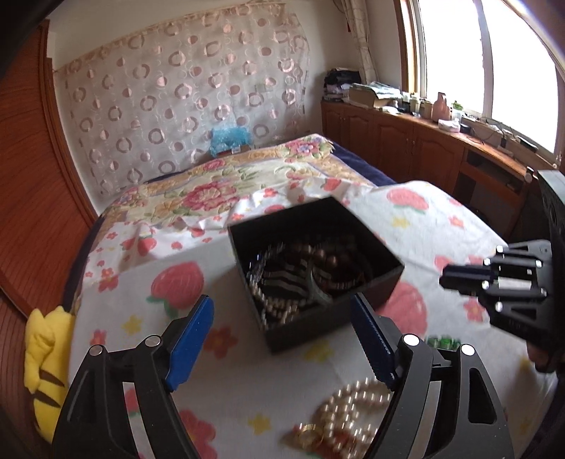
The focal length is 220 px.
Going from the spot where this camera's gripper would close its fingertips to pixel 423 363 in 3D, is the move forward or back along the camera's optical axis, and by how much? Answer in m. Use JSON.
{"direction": "back", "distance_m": 0.077}

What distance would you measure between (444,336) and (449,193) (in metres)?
1.297

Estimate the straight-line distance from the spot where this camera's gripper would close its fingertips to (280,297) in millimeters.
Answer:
86

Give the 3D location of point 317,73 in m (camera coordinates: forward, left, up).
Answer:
(1.671, -0.353, 1.644)

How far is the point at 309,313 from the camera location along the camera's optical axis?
0.142m

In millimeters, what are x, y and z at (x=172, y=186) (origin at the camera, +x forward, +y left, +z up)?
(1107, 629, 308)

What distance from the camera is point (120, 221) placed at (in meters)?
0.832

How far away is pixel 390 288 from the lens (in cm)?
17.7

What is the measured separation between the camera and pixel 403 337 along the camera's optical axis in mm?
70

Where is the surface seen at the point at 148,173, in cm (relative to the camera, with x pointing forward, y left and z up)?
(166.7, 123.7, 61.8)

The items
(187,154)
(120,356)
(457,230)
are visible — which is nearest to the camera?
(120,356)

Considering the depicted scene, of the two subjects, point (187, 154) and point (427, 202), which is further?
point (187, 154)

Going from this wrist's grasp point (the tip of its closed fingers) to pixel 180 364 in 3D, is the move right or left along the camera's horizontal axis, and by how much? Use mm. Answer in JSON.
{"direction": "left", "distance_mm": 39}

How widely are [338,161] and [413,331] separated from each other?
1.098 meters

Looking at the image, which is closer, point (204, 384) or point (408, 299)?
point (204, 384)

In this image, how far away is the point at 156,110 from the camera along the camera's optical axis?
4.506 ft

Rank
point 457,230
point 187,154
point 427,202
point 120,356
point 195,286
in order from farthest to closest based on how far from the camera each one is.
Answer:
point 187,154 → point 427,202 → point 457,230 → point 195,286 → point 120,356

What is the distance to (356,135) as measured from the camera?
1.655m

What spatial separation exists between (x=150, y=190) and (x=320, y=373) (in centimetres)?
128.2

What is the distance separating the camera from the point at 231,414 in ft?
0.437

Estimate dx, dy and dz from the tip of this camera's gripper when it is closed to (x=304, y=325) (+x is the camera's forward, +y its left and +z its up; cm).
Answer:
(2.2, -1.7, -2.9)

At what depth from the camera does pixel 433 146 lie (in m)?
1.010

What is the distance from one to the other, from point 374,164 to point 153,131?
190.7 centimetres

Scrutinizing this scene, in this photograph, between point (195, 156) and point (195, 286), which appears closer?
point (195, 286)

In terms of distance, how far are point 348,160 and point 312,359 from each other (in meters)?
1.138

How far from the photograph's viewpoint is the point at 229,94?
5.152 ft

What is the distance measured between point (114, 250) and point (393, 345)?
0.906 meters
